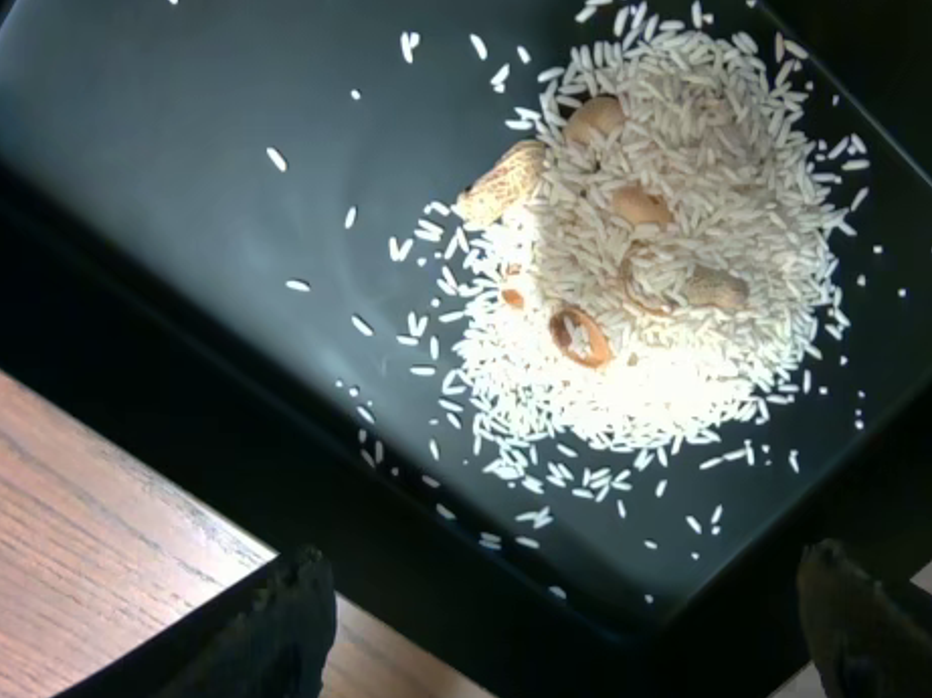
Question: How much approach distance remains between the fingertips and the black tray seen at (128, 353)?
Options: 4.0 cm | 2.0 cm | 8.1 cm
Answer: 8.1 cm

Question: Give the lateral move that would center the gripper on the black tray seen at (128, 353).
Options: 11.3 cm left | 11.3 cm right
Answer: 11.3 cm left

